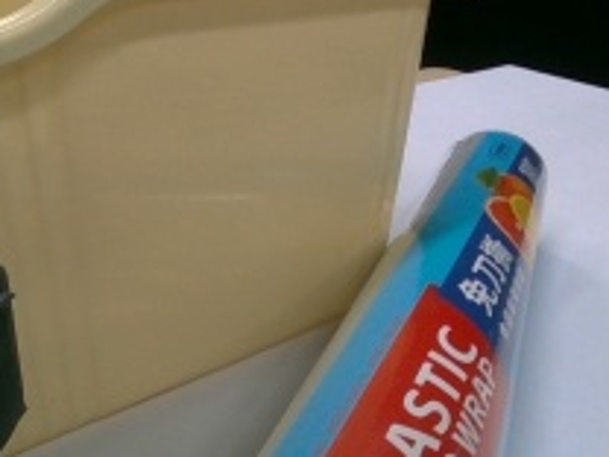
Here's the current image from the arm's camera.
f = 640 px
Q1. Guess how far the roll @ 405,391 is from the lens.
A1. 16.1 centimetres.

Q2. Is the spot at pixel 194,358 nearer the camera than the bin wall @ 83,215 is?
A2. No.

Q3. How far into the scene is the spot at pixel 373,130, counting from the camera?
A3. 24.7 centimetres.

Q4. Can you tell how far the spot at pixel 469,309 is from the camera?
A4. 19.9 centimetres.

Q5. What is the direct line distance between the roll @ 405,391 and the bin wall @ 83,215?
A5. 10.3 centimetres.

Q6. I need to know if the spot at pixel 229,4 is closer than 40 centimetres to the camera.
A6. Yes.

